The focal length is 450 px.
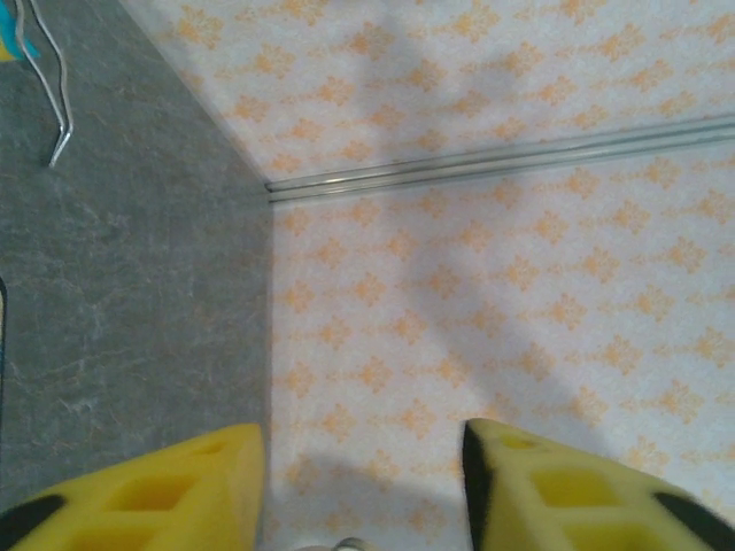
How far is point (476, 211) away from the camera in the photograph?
77.1 centimetres

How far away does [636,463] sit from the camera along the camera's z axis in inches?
24.27

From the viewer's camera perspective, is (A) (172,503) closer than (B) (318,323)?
Yes

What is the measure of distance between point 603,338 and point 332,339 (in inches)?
16.49

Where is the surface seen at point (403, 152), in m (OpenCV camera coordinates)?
(0.071, -0.211, 0.765)

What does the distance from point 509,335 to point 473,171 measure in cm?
28.5

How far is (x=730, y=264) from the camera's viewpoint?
67.0 cm

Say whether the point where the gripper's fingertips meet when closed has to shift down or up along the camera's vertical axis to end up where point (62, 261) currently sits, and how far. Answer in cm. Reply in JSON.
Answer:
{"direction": "up", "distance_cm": 4.6}

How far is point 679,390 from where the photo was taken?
634 millimetres

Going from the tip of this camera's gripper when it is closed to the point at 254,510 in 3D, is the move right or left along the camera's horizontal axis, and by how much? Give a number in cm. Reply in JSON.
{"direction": "left", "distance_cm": 2.2}

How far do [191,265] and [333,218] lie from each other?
35.5 centimetres

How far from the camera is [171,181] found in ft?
1.582

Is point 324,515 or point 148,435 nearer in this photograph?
point 148,435

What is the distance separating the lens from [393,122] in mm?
689

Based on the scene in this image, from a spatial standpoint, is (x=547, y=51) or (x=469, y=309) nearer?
(x=547, y=51)

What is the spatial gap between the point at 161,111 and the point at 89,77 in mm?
104

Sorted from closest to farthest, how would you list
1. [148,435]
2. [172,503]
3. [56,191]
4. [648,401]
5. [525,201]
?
[172,503]
[56,191]
[148,435]
[648,401]
[525,201]

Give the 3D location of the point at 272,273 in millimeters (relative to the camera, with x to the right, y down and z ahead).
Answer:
(-158, -5, 802)

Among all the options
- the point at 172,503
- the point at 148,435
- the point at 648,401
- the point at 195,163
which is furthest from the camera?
the point at 648,401

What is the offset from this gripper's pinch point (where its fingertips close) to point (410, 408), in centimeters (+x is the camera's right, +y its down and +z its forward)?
(7.4, 16.7, 60.0)

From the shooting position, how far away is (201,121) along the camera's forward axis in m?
0.567

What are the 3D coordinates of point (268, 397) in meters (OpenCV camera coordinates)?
(-0.148, 0.192, 0.715)

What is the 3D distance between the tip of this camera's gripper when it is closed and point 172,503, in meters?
0.040

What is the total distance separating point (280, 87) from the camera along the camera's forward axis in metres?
0.606

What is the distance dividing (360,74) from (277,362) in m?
0.462

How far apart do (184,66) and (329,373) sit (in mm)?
483

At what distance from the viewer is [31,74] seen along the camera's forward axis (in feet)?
1.042
